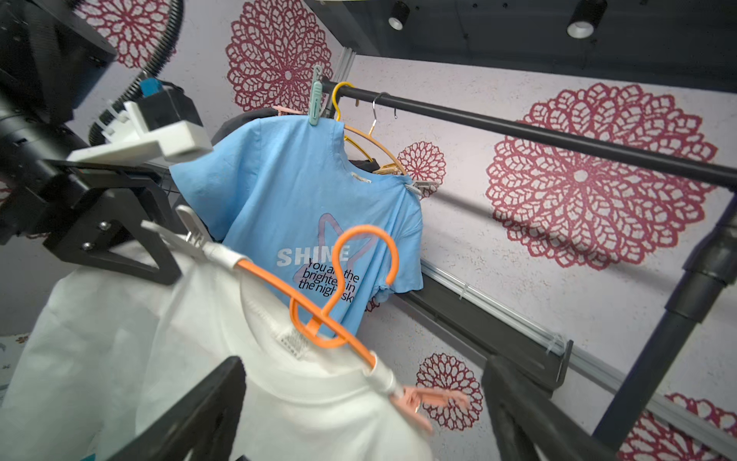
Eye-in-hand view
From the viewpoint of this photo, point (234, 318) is 0.231 m away.
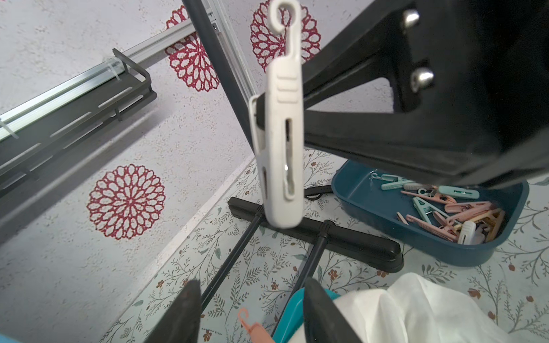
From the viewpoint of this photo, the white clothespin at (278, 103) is 0.078 m away.
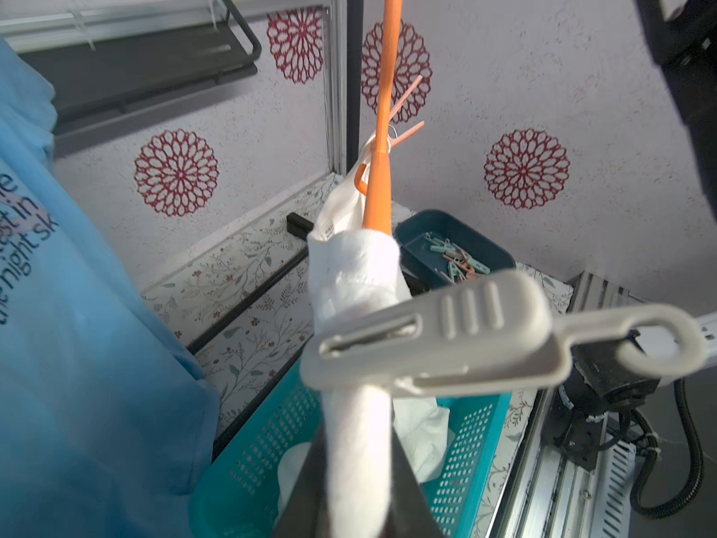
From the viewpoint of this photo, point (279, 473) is 0.382 m away.
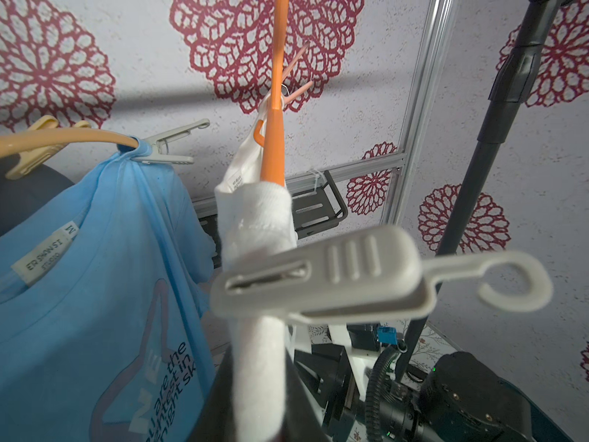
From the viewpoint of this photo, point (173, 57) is 0.347 m away.
